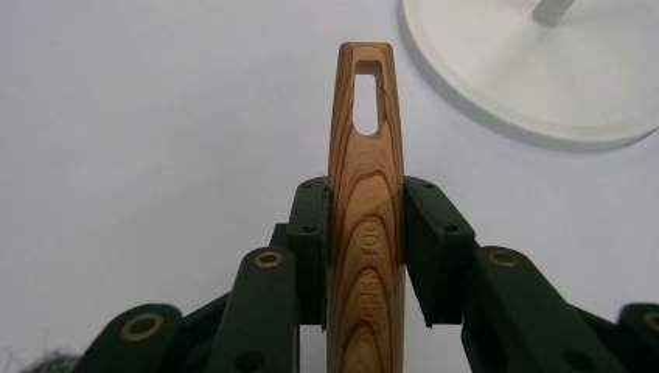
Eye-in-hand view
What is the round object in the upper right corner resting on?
The round white base is resting on a plain white surface.
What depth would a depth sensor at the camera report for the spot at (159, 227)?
0.165 meters
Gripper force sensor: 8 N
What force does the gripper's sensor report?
The gripper's force sensor reports 8 N.
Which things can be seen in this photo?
Wood-grained handle, dark gripper fingers, round white base with a post, white surface, bit of dark fuzz
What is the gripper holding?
A wood-grained handle with a slot
